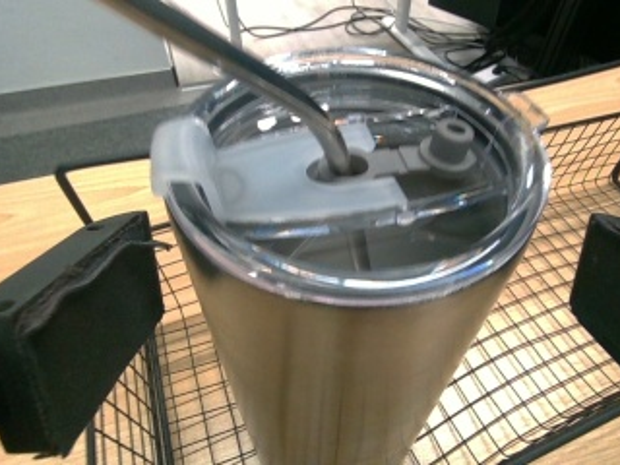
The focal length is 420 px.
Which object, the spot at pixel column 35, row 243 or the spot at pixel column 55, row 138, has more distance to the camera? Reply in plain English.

That would be the spot at pixel column 55, row 138.

